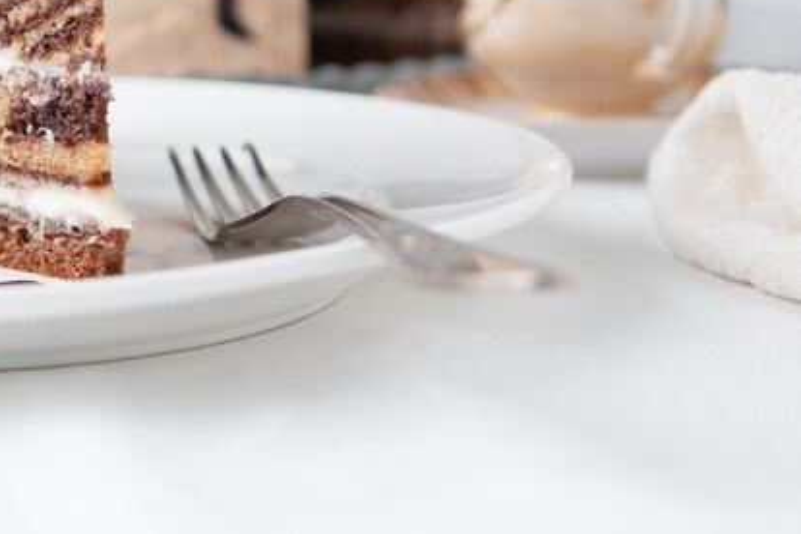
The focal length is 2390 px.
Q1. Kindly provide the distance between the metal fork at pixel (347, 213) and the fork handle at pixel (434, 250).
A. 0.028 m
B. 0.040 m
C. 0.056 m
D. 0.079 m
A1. C

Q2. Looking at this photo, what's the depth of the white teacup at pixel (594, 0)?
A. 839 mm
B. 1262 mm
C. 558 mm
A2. A

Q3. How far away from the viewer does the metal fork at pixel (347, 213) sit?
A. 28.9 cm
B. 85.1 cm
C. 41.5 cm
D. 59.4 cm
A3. D

